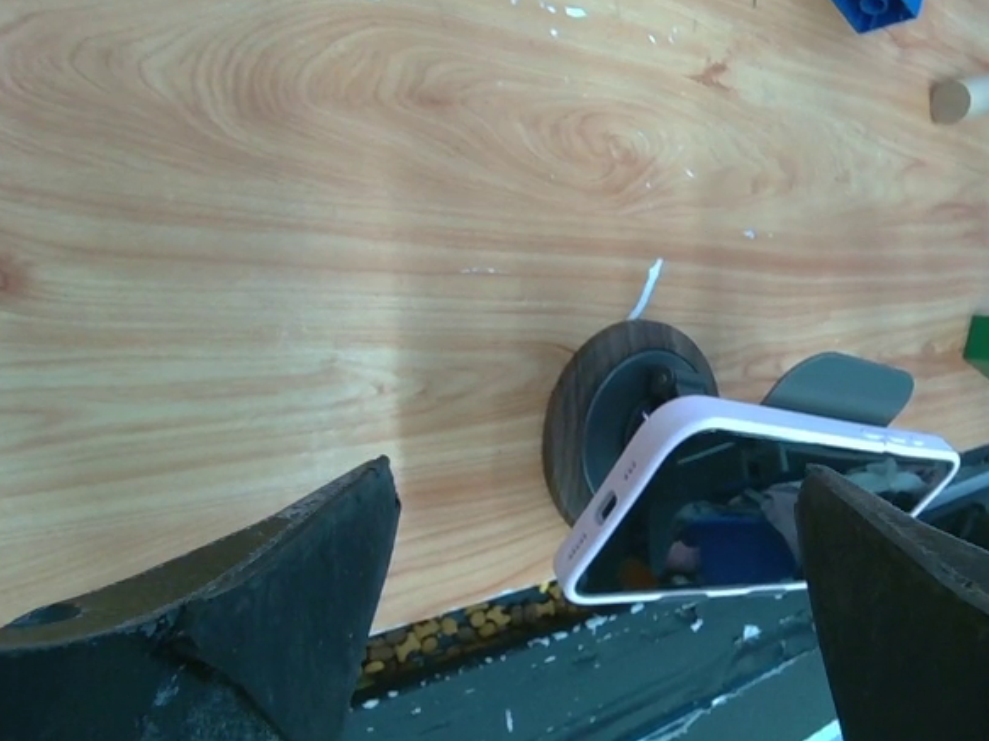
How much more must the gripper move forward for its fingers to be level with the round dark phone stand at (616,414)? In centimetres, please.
approximately 9.1 cm

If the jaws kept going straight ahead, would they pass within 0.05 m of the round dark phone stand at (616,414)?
no

